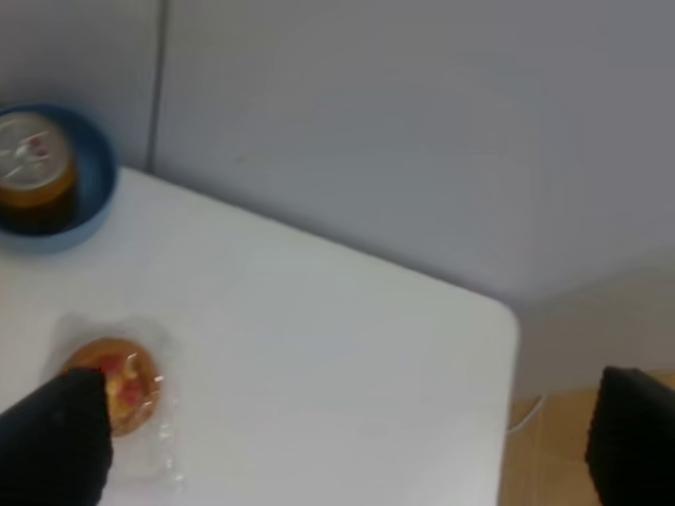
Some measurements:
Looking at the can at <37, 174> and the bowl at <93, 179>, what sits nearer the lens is the can.
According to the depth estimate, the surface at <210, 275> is 55.2 centimetres from the camera.
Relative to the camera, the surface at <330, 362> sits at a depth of 56.1 centimetres.
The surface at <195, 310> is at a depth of 53.8 centimetres.
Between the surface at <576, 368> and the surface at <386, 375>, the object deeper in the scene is the surface at <576, 368>.
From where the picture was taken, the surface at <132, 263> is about 53.5 centimetres away.
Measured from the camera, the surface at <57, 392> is 10.2 centimetres away.
